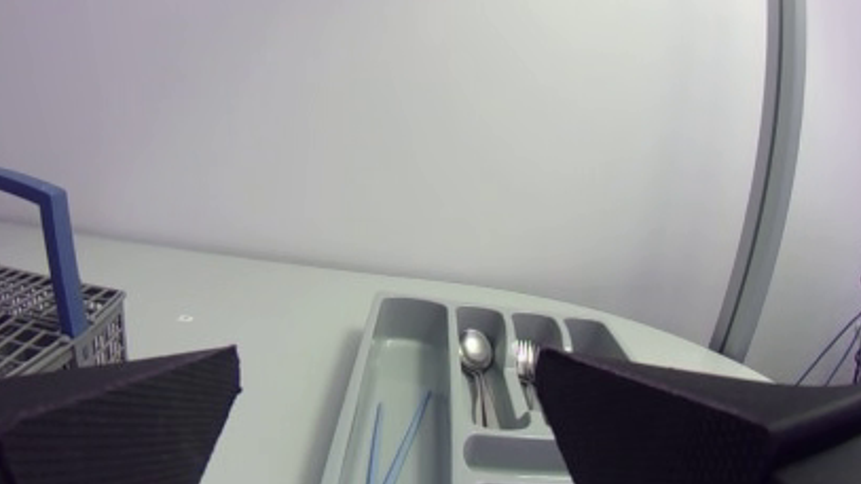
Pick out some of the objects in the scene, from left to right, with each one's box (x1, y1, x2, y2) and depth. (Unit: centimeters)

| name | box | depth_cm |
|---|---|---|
| metal spoon | [459, 328, 493, 427] | 51.9 |
| metal fork | [514, 340, 539, 410] | 52.5 |

